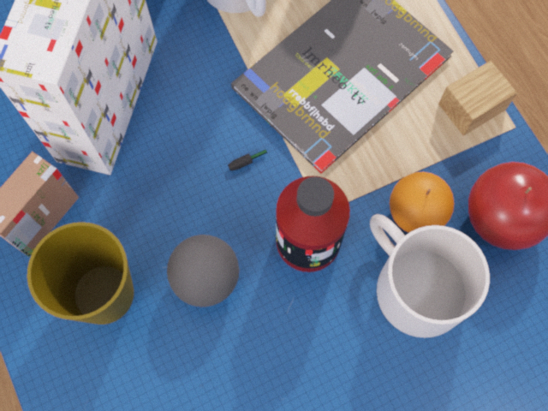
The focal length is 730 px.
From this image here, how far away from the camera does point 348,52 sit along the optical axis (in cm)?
77.5

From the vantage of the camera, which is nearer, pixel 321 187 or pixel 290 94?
pixel 321 187

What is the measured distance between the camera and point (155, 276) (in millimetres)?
709

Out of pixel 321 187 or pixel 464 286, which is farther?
pixel 464 286

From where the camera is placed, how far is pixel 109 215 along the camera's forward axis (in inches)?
28.73

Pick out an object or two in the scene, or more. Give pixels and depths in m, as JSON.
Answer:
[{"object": "cup", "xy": [81, 274], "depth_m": 0.702}, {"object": "plug", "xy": [244, 161], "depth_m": 0.737}]

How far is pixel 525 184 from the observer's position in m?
0.658

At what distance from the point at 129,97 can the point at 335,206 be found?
0.865ft

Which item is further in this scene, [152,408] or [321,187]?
[152,408]

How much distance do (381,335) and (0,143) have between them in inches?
17.00

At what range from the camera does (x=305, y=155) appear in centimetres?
74.6

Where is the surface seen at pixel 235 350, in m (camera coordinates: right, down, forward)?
(-0.037, 0.136, 0.687)

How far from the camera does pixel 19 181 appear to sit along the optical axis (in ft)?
2.148

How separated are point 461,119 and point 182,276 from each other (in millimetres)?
322

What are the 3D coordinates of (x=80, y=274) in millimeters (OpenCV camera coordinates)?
(-185, 66, 699)

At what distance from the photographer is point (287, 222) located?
24.35 inches

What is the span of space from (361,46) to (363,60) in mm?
17

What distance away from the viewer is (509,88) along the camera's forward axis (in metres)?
0.729
